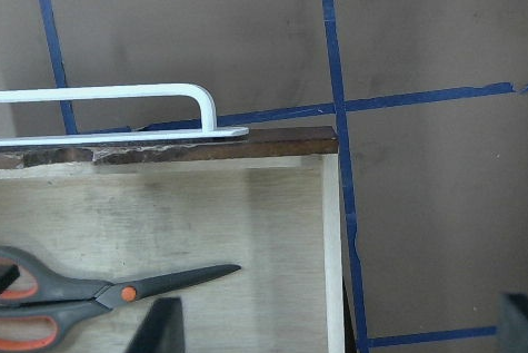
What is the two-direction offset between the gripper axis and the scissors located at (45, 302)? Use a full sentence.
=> To line the gripper up with the scissors located at (45, 302) in its own frame, it should move 18.8 cm to the left and 8.8 cm down.
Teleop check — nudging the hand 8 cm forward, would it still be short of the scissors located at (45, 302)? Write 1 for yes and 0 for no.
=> 1
